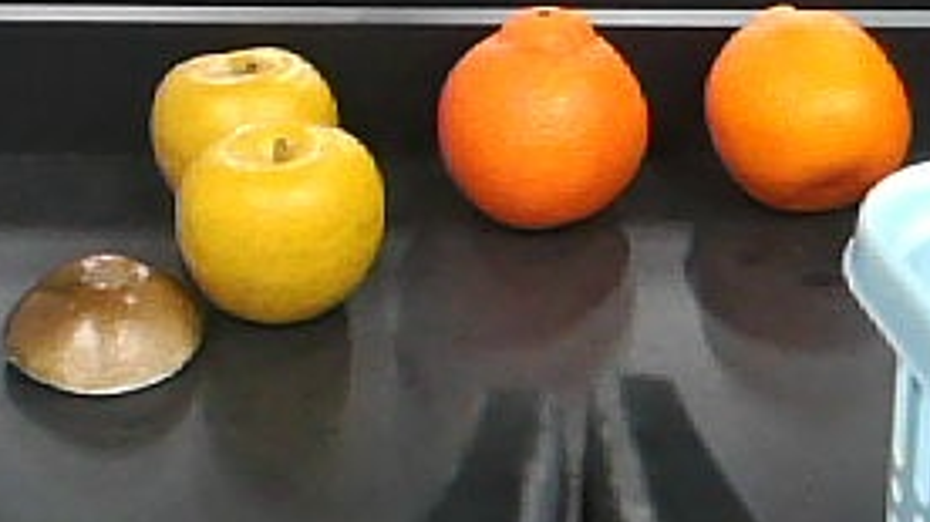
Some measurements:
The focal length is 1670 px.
**Work out how far the orange at column 540, row 126 is from the camera's viewpoint. (in m) Return JSON.**
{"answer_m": 0.705}

**What's the grasp width for the orange at column 540, row 126? (in m) Return JSON.**
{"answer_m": 0.090}

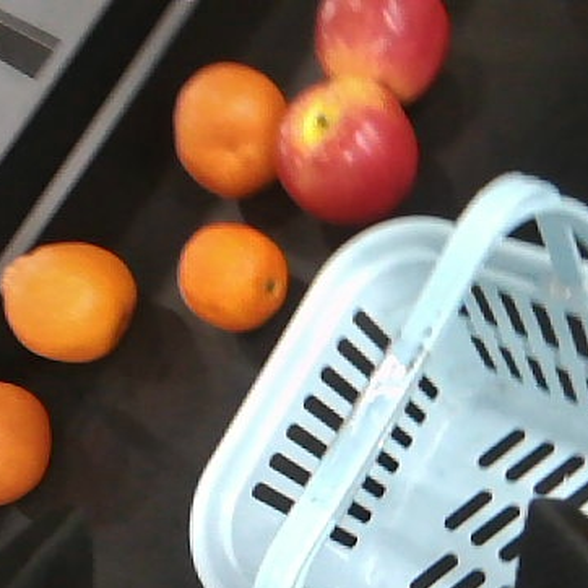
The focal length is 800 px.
**Work out how far the basket at column 462, row 372 is from the camera's viewpoint. (in m) Return JSON.**
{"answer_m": 0.462}

**What's the grasp width for the dark apple at column 346, row 150? (in m) Return JSON.**
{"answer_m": 0.091}

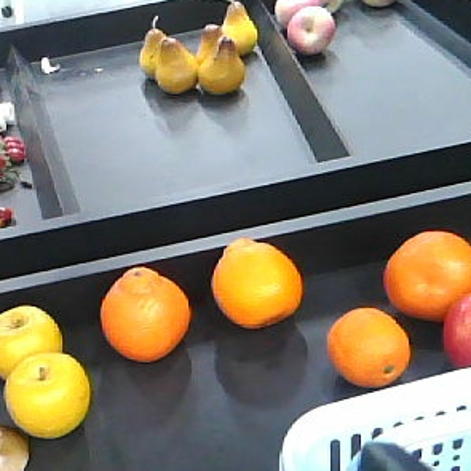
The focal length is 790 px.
**Work out how far the orange at column 256, row 283 is from the camera's viewpoint. (in m) Return JSON.**
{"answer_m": 0.790}

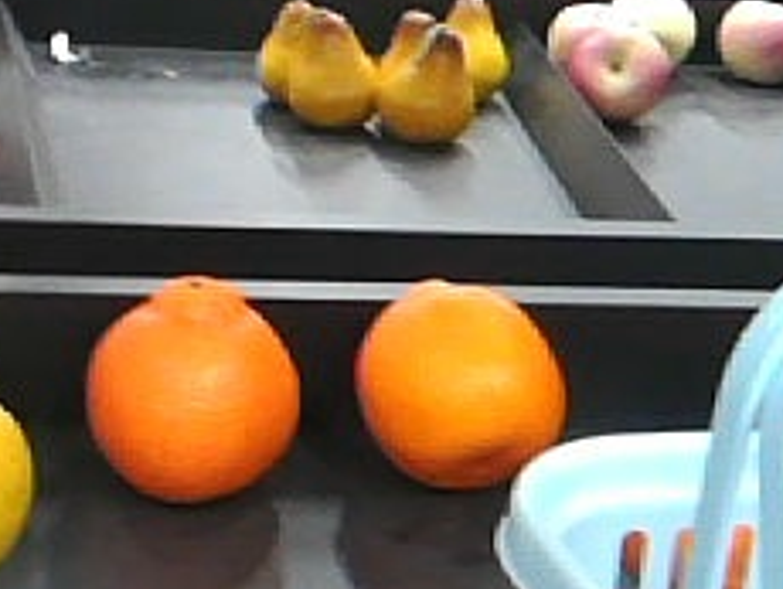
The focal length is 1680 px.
**Work out how far the orange at column 192, row 386 is from the camera's viewpoint. (in m) Return JSON.**
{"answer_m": 0.705}

